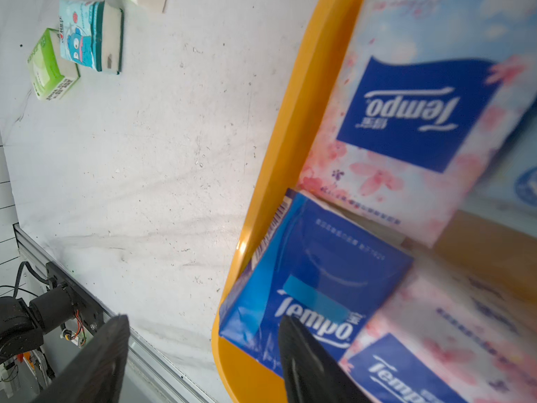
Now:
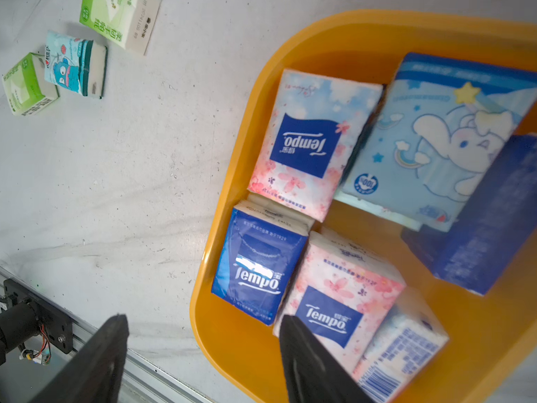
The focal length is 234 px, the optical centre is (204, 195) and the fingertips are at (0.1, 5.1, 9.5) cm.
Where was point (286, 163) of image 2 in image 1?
[368, 147]
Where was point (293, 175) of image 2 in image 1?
[380, 167]
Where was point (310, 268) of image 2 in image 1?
[403, 311]
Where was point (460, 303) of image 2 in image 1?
out of view
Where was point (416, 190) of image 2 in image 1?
out of view
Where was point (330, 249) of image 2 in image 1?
[456, 296]
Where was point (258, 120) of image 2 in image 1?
[317, 80]
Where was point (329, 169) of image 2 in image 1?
[460, 156]
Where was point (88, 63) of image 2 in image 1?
[101, 30]
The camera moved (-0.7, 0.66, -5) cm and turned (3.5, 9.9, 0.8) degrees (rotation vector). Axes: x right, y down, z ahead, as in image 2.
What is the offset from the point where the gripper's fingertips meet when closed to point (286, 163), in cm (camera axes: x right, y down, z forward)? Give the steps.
Match in image 1: (368, 147)
Lens distortion: small
With the camera's turn undone = (368, 147) rotated by (-3.5, -9.9, -0.8) degrees = (312, 164)
Disparity in x = 312 - 286 = 26 px
Pixels from centre = 312 - 204 = 108 px
Depth = (focal length × move right - pixels from centre × move ahead) / disparity = (234 × (-0.7) - 108 × (-5)) / 26 = (-163.8 - (-540)) / 26 = 376.2 / 26 = 14.5 cm
Right of the camera ≈ 5.1 cm
Down from the camera ≈ -1.8 cm
Offset = (right, down, depth) - fingertips = (5.1, -1.8, 14.5) - (0.1, 5.1, 9.5) = (5.0, -6.9, 5.0) cm
Between the fingers? no
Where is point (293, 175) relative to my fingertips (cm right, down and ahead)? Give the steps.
Match in image 1: (380, 167)
Lens distortion: small
With the camera's turn undone = (380, 167) rotated by (-3.5, -9.9, -0.8) degrees = (323, 182)
Disparity in x = 323 - 293 = 30 px
Pixels from centre = 323 - 204 = 119 px
Depth = (focal length × move right - pixels from centre × move ahead) / disparity = (234 × (-0.7) - 119 × (-5)) / 30 = (-163.8 - (-595)) / 30 = 431.2 / 30 = 14.4 cm
Right of the camera = (x - centre x) × depth / focal length = (293 - 204) × 14.4 / 234 = 5.5 cm
Down from the camera = (y - centre y) × depth / focal length = (175 - 195) × 14.4 / 234 = -1.2 cm
Offset = (right, down, depth) - fingertips = (5.5, -1.2, 14.4) - (0.1, 5.1, 9.5) = (5.4, -6.3, 4.9) cm
Between the fingers? no
